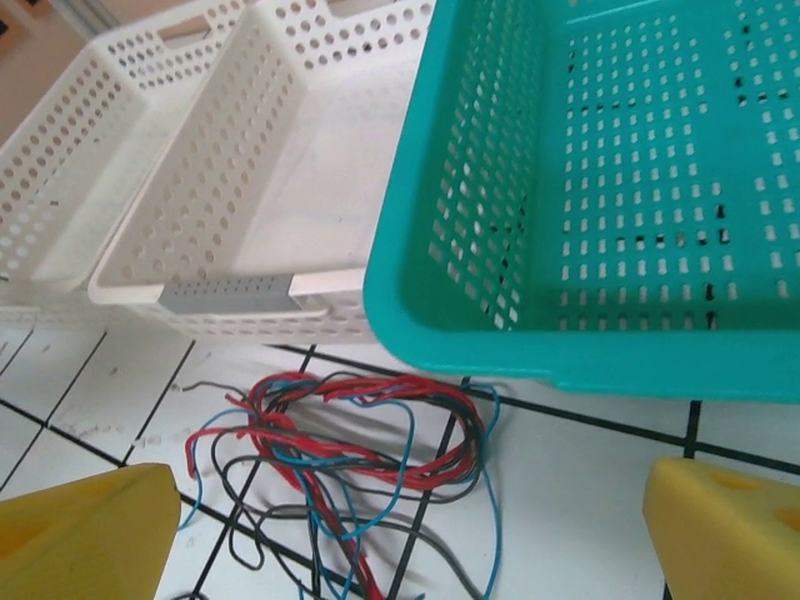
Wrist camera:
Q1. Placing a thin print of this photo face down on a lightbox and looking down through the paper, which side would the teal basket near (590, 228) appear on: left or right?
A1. Left.

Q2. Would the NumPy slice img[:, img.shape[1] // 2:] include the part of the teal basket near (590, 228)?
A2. Yes.

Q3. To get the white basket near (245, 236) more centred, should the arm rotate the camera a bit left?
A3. Yes.

